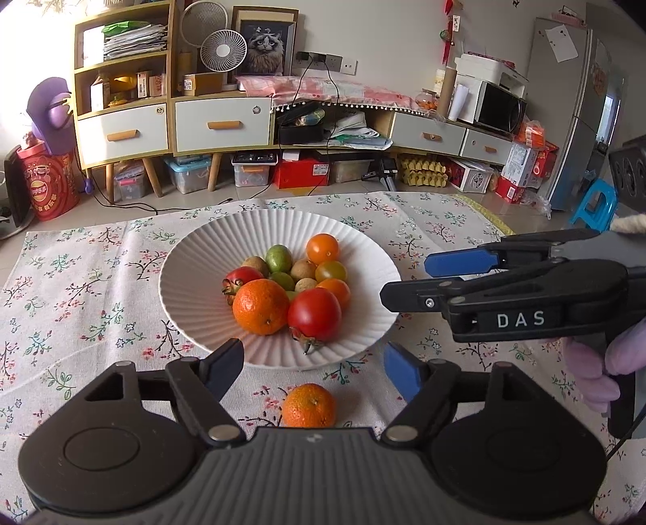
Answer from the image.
Estimate depth: the white ribbed plate at [196, 267]. Reply in plain English. The distance from the camera to the white ribbed plate at [196, 267] is 26.3 centimeters.
Could you check which is nearer to the camera, the floral cloth at [79, 301] or the red tomato at [315, 310]? Reply in plain English. Of the red tomato at [315, 310] and the floral cloth at [79, 301], the one nearer the lens is the red tomato.
How much is the width of the red tomato at [315, 310]? Reply in plain English. To grasp the red tomato at [315, 310], the gripper must open about 3.9 centimeters.
